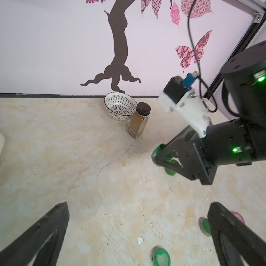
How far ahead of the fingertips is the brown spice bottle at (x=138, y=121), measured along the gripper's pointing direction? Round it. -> 33 cm from the fingertips.
